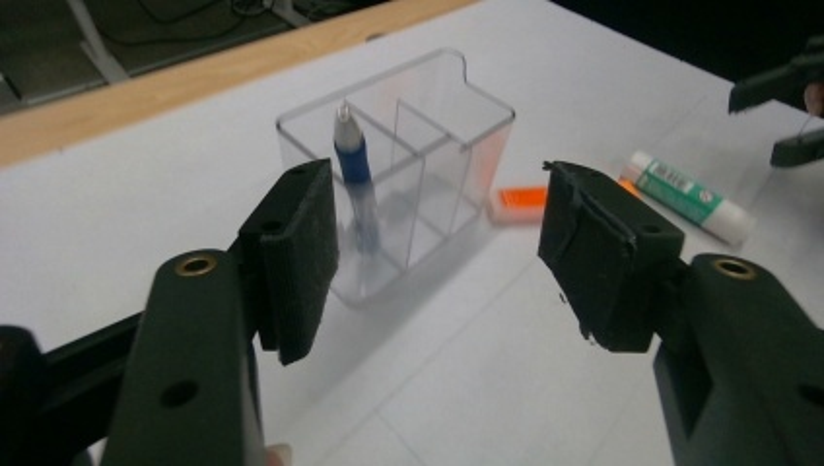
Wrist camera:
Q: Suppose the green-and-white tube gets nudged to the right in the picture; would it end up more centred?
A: No
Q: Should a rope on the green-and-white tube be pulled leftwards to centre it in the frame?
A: Yes
